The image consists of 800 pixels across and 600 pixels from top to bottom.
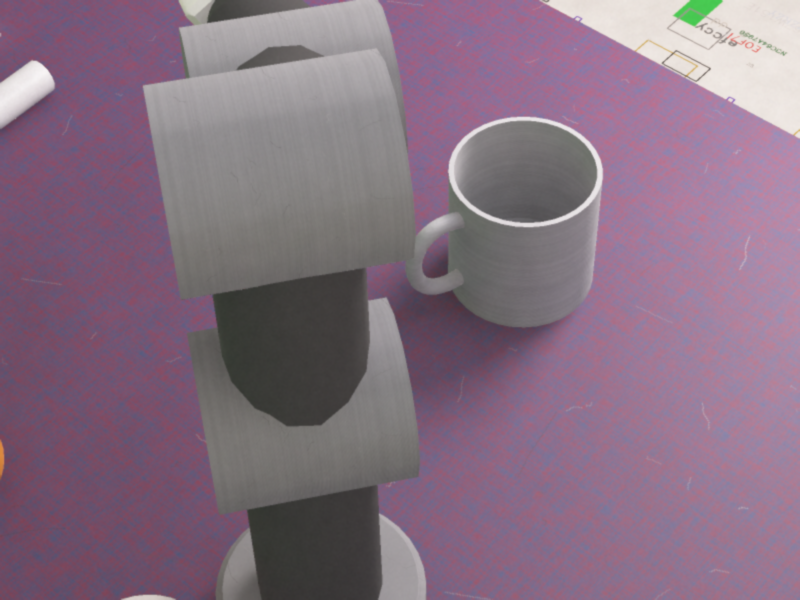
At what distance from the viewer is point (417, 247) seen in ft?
3.34

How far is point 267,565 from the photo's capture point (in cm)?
85.4

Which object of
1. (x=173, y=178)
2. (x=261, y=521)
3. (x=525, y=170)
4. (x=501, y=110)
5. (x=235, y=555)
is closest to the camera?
(x=173, y=178)

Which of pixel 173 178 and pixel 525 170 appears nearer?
pixel 173 178

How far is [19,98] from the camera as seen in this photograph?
1177mm

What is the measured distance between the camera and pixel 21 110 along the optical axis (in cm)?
118.3

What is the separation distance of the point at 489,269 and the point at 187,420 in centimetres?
19.9

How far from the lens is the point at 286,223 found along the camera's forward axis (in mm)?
643

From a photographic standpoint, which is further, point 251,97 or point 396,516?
point 396,516

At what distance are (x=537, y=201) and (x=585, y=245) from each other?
0.261ft

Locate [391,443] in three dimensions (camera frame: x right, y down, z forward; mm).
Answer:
(-4, 63, 761)

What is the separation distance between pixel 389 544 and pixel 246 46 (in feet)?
0.96

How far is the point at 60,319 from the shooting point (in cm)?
107.7

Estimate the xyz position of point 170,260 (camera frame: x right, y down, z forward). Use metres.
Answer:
(-0.146, -0.025, 1.106)

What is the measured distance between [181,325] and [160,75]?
9.01 inches

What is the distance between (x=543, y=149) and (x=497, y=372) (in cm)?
14.1

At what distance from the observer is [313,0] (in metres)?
1.27

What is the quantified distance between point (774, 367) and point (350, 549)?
33.1 centimetres

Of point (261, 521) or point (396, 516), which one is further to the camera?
point (396, 516)

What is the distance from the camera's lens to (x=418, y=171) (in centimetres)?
115.3

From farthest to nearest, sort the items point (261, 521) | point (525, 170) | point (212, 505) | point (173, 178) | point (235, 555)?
point (525, 170), point (212, 505), point (235, 555), point (261, 521), point (173, 178)

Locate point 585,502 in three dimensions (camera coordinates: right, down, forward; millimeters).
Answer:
(104, 114, 983)

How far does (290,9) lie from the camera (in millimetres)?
827
